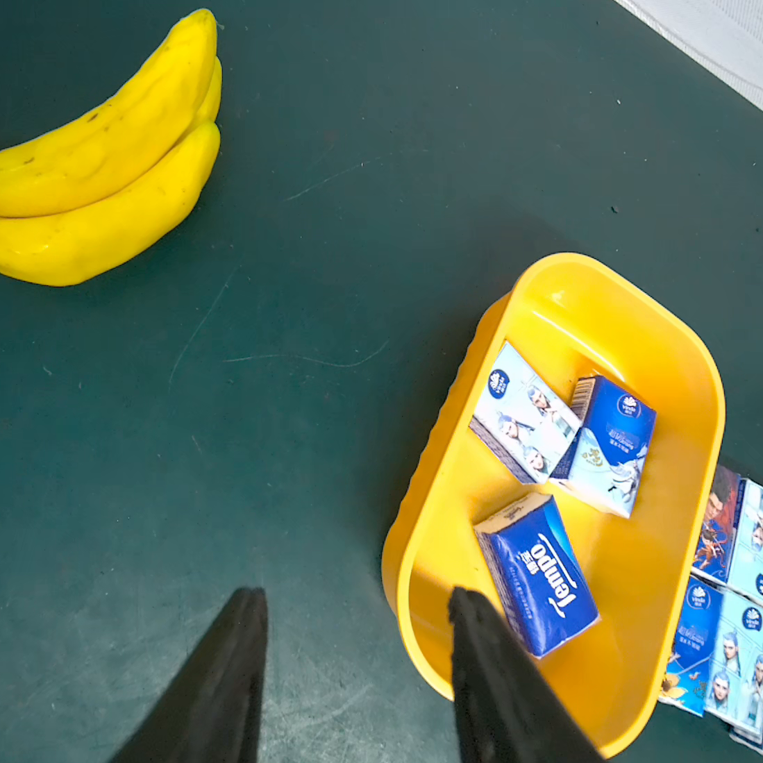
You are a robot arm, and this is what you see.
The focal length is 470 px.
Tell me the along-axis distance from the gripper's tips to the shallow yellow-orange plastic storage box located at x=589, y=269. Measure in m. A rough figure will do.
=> Approximately 0.22 m.
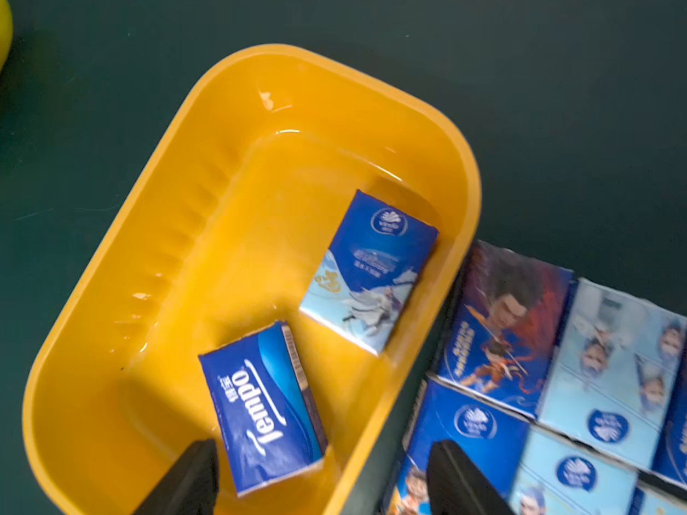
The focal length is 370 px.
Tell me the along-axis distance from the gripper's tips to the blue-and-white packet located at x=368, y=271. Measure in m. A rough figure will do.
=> Approximately 0.12 m.
